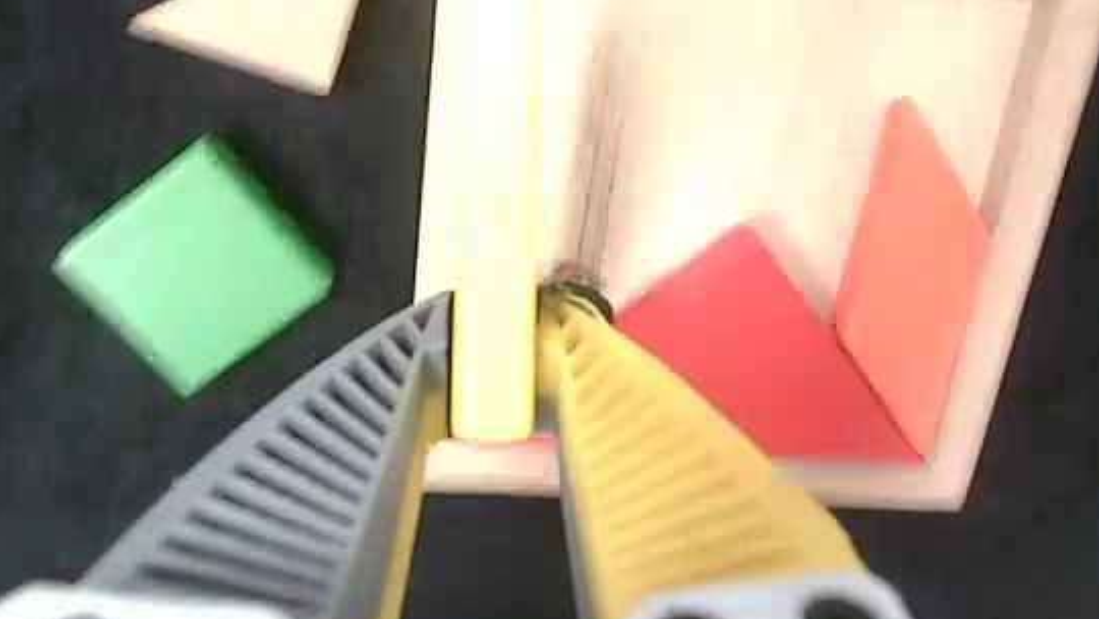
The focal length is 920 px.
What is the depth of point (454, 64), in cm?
16.6
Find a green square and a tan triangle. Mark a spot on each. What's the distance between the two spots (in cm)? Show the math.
Green square: at (194, 257), depth ≈ 17.2 cm
Tan triangle: at (267, 11), depth ≈ 16.0 cm
Difference in the image plane ≈ 4.7 cm
Depth difference = 17.2 − 16.0 = 1.2 cm
Distance = √(difference in the image plane² + depth difference²) = √(4.7² + 1.2²) = 4.9 cm
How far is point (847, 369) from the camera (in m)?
0.19
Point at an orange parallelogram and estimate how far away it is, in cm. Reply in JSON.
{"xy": [910, 267], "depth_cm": 18.2}
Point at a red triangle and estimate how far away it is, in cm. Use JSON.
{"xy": [735, 359], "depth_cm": 18.5}
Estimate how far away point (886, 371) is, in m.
0.19
